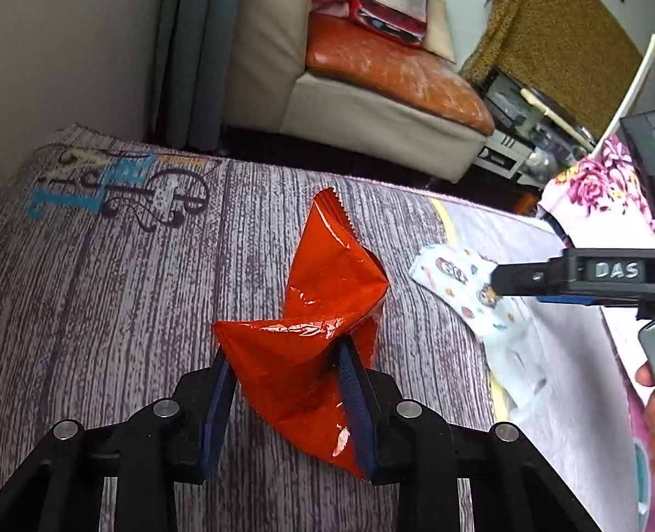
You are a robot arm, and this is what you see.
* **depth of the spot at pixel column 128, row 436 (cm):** 5.9
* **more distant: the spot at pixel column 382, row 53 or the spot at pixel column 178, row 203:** spot at pixel column 382, row 53
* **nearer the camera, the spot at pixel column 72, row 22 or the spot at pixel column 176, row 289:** spot at pixel column 176, row 289
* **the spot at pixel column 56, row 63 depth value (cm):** 25.2
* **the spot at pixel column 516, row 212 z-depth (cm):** 83.1
